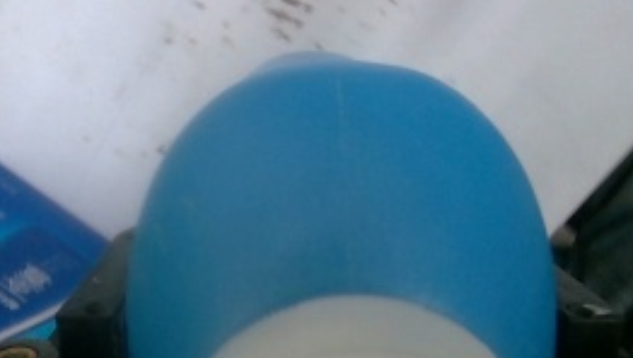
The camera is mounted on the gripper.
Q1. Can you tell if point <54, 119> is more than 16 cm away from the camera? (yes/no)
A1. Yes.

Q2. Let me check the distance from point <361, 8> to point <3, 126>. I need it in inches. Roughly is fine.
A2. 11 in.

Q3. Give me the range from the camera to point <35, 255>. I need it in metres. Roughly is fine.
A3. 0.31 m.

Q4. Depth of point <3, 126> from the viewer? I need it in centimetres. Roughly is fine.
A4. 38 cm.

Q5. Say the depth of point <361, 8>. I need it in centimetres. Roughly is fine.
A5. 36 cm.

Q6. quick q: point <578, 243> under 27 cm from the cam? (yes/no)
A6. No.

